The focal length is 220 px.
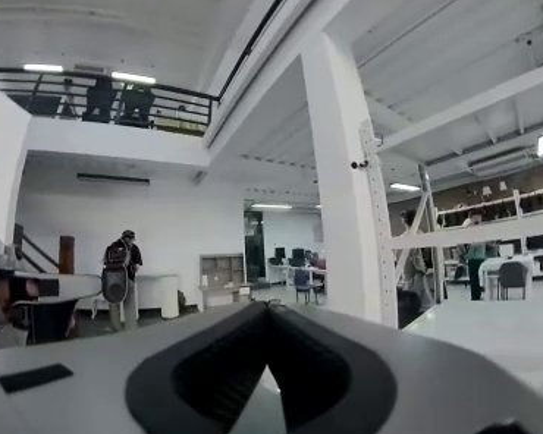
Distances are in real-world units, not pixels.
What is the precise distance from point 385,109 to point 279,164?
2019 millimetres

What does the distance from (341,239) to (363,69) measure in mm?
1601

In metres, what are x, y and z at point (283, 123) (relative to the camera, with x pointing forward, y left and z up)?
(2.520, -0.155, 1.125)

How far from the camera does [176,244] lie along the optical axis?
3.931 m

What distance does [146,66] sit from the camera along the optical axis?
486.7 centimetres

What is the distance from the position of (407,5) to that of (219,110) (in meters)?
2.079

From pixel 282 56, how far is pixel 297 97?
53.5 cm

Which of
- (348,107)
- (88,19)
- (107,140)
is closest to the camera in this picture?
(348,107)

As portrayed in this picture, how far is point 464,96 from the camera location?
5.820 feet

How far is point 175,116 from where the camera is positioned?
10.934ft

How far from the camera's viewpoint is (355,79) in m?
1.057

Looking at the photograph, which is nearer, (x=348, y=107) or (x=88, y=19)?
(x=348, y=107)

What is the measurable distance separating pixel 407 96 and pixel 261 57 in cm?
158.5

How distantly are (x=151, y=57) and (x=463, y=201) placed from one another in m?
8.618

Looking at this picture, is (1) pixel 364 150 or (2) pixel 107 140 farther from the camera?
(2) pixel 107 140

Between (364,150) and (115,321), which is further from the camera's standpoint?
(115,321)

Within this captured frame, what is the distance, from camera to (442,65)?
1416 millimetres

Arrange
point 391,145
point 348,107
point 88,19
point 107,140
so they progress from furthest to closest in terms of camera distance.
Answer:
point 88,19
point 107,140
point 348,107
point 391,145

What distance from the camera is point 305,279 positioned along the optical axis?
17.996ft

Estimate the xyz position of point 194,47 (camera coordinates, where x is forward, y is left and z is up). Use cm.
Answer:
(450.9, 197.7, 430.0)

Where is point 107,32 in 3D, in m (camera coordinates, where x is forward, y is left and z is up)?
(3.471, 3.964, 4.331)

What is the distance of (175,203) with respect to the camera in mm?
3982

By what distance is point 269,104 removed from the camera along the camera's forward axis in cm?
174.7
